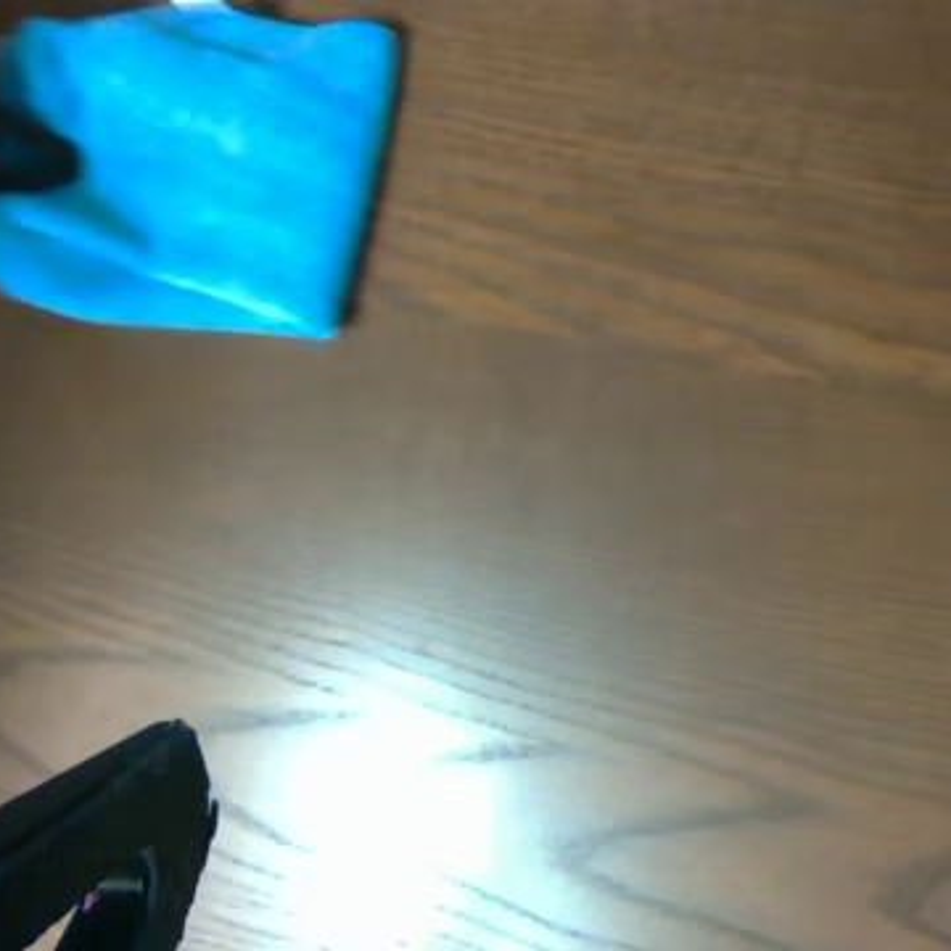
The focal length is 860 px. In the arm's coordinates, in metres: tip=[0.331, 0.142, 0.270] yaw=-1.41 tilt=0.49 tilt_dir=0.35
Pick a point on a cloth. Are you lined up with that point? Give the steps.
Cloth: at (217, 104)
Where the gripper would land: (672, 588)
Gap right in the image ~ -0.199 m
Gap up in the image ~ 0.211 m
Image right, in the arm's axes = (cos(yaw), sin(yaw)) = (cos(-1.41), sin(-1.41)) = (0.160, -0.987)
Image up, in the arm's axes = (-sin(yaw), cos(yaw)) = (0.987, 0.160)
Move = gap right * image right + gap up * image up = -0.199 * (0.160, -0.987) + 0.211 * (0.987, 0.160) = (0.176, 0.230) m
New position = tip + move = (0.331, 0.142) + (0.176, 0.230) = (0.507, 0.372) m
Distance to move = sqrt(0.176**2 + 0.230**2) = 0.290 m
Lined up (within 0.02 m)? 0.290 >= 0.02, so no
